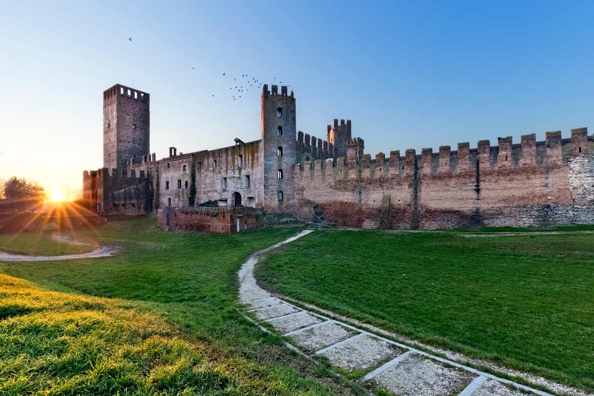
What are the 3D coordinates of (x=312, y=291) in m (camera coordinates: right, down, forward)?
(0.47, 2.81, 8.84)

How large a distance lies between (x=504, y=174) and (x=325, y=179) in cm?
1319

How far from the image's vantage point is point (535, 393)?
3.89 meters

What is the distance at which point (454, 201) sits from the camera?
20.5 meters

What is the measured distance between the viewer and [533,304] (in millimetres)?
7402

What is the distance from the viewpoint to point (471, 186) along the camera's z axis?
19.9m

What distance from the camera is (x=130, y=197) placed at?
3838 centimetres

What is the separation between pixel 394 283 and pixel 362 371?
18.1ft

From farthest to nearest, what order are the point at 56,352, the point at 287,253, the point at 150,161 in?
the point at 150,161
the point at 287,253
the point at 56,352

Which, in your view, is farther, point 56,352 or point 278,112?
point 278,112

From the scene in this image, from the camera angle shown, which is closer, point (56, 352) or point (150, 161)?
point (56, 352)

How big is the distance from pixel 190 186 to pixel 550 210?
3398cm

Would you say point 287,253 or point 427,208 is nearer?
point 287,253

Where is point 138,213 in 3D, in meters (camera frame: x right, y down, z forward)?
(-21.10, 2.07, 38.97)

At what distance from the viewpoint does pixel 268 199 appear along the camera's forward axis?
28344 mm

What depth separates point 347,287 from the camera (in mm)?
9234

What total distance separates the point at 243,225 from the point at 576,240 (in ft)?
66.3

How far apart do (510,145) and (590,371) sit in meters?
18.0

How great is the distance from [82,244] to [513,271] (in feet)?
84.5

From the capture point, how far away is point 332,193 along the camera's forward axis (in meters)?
25.8

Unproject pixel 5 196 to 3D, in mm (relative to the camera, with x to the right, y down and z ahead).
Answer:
(-53662, -228, 53875)

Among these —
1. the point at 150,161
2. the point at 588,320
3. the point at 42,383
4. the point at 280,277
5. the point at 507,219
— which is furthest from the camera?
the point at 150,161

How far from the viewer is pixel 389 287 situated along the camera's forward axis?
9.02m
